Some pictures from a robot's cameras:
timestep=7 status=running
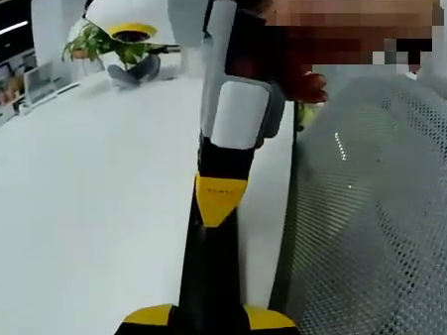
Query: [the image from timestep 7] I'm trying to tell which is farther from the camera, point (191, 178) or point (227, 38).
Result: point (191, 178)
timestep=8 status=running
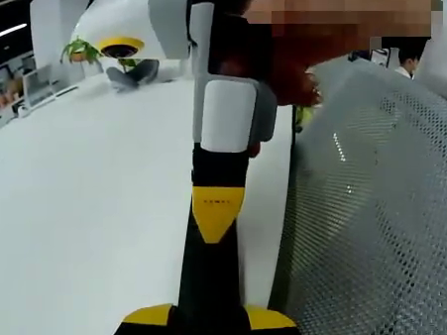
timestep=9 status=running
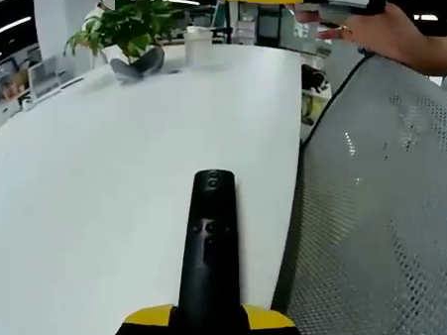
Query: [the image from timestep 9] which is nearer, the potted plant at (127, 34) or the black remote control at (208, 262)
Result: the black remote control
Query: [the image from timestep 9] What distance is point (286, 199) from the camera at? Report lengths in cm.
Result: 18.7 centimetres
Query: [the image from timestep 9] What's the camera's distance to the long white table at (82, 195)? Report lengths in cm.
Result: 19.1 centimetres
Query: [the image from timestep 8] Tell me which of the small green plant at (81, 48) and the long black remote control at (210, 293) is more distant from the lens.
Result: the small green plant
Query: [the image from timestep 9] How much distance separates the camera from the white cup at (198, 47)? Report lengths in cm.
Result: 54.2 centimetres
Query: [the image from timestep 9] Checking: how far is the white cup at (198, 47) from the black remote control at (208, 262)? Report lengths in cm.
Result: 59.7 centimetres
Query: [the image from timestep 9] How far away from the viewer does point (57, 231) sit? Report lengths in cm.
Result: 15.1 centimetres
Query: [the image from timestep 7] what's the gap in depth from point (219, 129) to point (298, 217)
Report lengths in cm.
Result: 9.5 centimetres
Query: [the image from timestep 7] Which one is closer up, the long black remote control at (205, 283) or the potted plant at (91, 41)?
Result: the long black remote control
